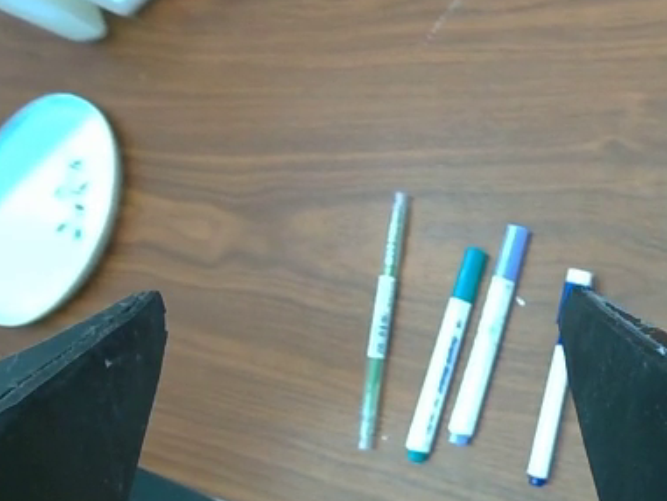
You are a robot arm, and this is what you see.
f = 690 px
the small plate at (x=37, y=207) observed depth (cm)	61.7
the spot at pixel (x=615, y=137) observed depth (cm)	36.5
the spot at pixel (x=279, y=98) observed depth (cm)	50.2
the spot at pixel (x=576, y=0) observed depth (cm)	39.3
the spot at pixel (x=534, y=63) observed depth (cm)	40.0
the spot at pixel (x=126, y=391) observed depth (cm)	12.8
